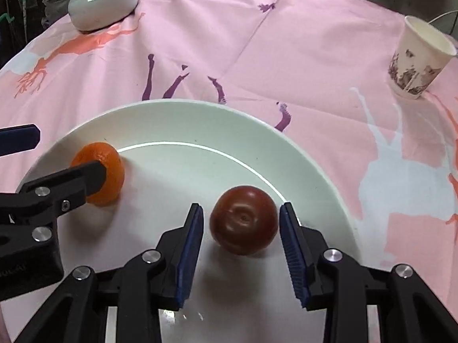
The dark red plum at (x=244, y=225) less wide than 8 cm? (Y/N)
Y
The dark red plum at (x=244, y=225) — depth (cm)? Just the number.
11.2
